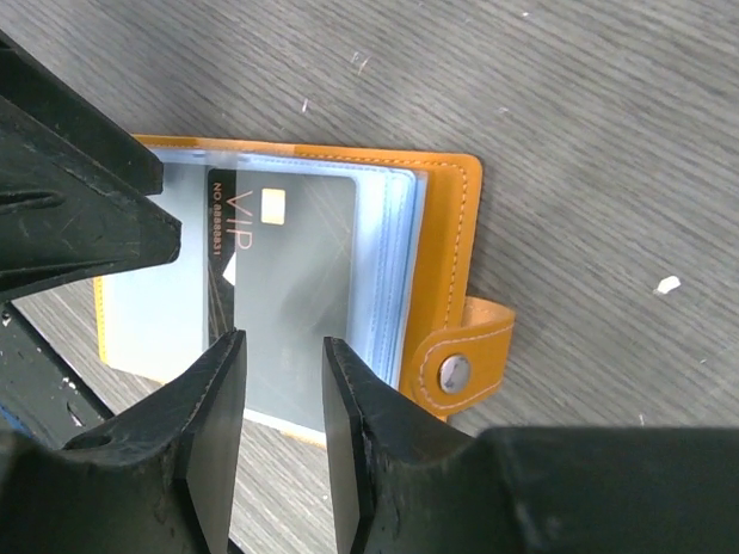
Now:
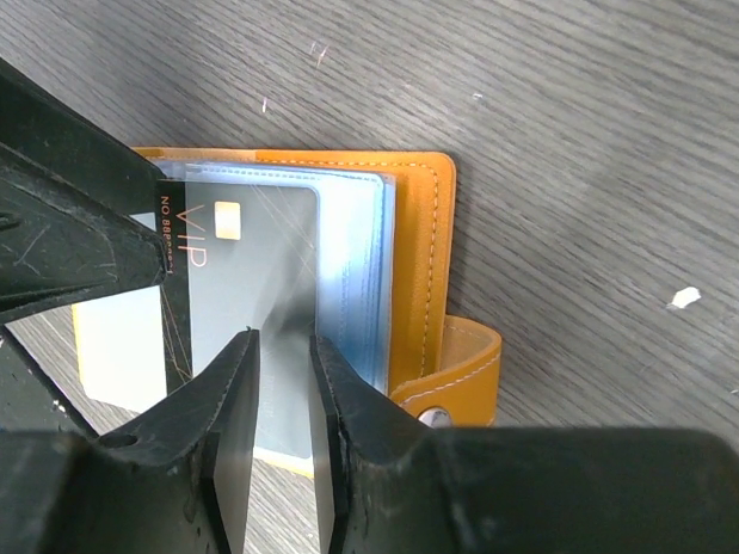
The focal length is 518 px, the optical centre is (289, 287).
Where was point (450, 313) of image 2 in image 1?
[469, 294]
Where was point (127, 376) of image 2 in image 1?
[157, 350]
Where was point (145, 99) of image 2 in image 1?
[183, 92]
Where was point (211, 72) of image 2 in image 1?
[254, 71]
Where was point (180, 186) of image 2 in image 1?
[232, 174]
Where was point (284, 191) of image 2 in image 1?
[327, 181]
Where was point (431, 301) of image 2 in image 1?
[454, 283]
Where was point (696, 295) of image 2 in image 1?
[677, 283]
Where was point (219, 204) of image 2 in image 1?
[266, 191]
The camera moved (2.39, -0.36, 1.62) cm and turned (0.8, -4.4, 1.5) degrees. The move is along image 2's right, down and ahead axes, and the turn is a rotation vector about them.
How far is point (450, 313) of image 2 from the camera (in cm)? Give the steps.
Same point in image 1: (469, 294)
Lens distortion: small
Without the rotation = (469, 294) rotated by (-0.8, 4.4, -1.5) degrees = (515, 296)
Shift in x = 515 − 450 = 65 px
Pixels from centre = 515 − 289 = 226 px
Depth = (focal length × move right − pixels from centre × move ahead) / shift = (518 × 2.39 − 226 × 1.62) / 65 = (1238.02 − 366.12) / 65 = 871.9 / 65 = 13.4 cm
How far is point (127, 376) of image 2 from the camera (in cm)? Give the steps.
Same point in image 1: (157, 350)
Lens distortion: small
Without the rotation = (157, 350) rotated by (-0.8, 4.4, -1.5) degrees = (200, 359)
Shift in x = 200 − 127 = 73 px
Pixels from centre = 200 − 289 = -89 px
Depth = (focal length × move right − pixels from centre × move ahead) / shift = (518 × 2.39 − (-89) × 1.62) / 73 = (1238.02 − (-144.18)) / 73 = 1382.2 / 73 = 18.9 cm
